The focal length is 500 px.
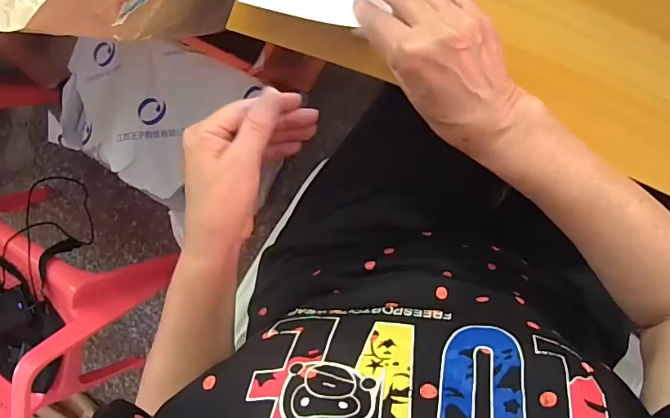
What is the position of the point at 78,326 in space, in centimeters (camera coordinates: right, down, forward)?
(-41.8, 19.7, 73.1)

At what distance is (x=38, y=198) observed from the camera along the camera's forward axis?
3.668 feet

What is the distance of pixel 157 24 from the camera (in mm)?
458

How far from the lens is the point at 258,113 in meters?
0.345

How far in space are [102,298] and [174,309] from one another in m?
0.497

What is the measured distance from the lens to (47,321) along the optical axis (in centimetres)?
79.6

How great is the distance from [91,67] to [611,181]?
0.841 metres

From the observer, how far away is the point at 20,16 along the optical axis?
0.379 m

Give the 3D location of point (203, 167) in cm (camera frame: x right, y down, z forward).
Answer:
(-9.1, -2.8, 34.2)

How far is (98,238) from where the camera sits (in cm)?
110.0

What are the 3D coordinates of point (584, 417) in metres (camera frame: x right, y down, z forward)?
(0.124, 0.107, 0.215)

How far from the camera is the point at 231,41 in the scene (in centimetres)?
64.8

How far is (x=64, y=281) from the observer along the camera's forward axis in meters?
0.762

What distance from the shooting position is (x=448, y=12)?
0.949ft
